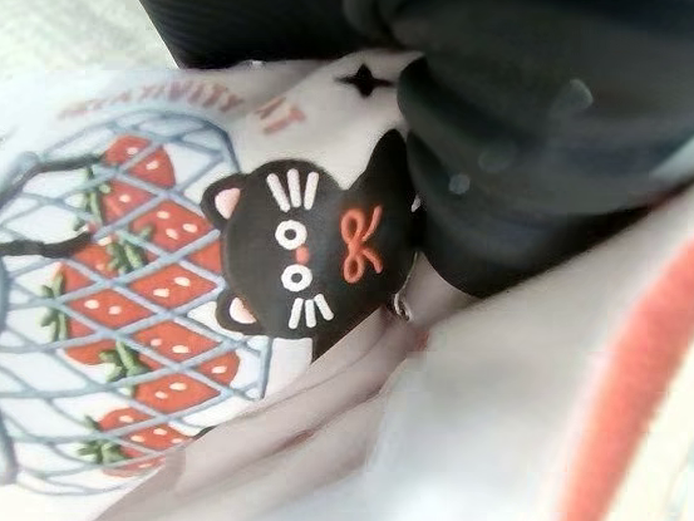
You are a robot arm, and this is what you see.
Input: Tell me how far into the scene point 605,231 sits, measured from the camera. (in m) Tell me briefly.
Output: The camera sees point 605,231 at a depth of 0.068 metres.
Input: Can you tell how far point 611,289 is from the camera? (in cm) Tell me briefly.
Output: Point 611,289 has a depth from the camera of 6.2 centimetres.
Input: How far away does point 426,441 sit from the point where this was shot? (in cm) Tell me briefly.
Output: The z-distance from the camera to point 426,441 is 6.5 centimetres.
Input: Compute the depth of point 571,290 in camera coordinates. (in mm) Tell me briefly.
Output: The camera sees point 571,290 at a depth of 65 millimetres.
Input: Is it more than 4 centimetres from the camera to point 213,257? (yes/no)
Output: yes
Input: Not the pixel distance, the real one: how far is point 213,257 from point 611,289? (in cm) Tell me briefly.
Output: The Euclidean distance from point 213,257 to point 611,289 measures 7.1 centimetres.
